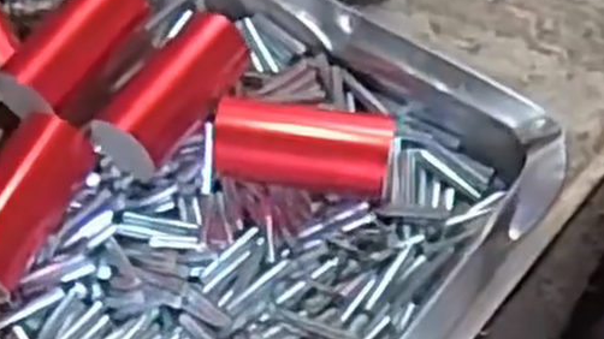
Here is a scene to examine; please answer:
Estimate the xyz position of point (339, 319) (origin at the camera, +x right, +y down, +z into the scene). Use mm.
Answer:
(13, 50, 320)

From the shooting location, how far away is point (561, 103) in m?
0.372

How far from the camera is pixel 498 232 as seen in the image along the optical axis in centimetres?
31.5

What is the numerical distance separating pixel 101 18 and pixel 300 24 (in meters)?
0.077

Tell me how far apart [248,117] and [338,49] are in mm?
55

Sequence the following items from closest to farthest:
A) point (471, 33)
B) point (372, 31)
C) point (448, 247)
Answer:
point (448, 247), point (372, 31), point (471, 33)

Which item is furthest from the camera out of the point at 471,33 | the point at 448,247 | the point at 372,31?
the point at 471,33

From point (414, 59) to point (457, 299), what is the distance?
9.4cm

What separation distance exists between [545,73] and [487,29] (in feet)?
0.104

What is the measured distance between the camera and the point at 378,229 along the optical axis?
13.32 inches

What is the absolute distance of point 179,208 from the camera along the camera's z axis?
0.352 m

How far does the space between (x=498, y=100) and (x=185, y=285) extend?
0.126 meters

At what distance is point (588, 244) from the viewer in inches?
13.46

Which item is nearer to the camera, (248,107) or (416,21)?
(248,107)

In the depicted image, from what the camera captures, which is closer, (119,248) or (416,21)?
(119,248)

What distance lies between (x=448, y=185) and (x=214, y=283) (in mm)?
90

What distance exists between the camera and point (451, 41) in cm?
39.8

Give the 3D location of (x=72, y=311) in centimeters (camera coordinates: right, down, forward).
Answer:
(-8.1, 5.0, 32.9)

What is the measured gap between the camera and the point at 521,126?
1.085 ft

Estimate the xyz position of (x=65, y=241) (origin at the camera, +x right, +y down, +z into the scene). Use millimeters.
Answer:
(-86, 26, 340)

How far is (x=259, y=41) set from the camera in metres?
0.388

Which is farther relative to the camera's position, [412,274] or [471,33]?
[471,33]

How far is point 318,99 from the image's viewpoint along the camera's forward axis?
1.201 ft
